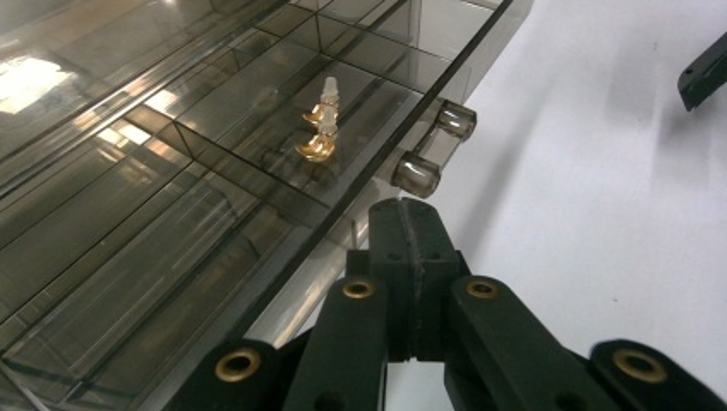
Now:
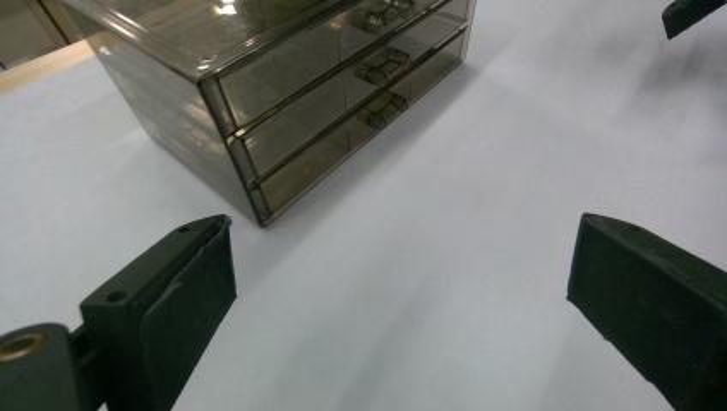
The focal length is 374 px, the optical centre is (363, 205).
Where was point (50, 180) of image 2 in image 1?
out of view
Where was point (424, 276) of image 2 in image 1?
out of view
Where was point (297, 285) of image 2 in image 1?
out of view
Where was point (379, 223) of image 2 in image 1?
hidden
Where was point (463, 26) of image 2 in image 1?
[406, 50]
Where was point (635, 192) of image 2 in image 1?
[660, 277]
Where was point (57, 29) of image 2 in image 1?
out of view
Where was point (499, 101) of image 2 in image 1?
[464, 148]
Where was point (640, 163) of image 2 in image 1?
[659, 227]
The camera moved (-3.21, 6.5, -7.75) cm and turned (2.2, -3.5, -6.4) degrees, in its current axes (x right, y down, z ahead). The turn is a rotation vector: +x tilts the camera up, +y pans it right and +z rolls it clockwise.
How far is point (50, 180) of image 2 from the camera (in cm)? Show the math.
Match in image 1: out of view, so can't triangulate
Depth by eye ≈ 25.3 cm
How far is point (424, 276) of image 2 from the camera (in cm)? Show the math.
Match in image 1: out of view, so can't triangulate
Depth by eye ≈ 20.8 cm
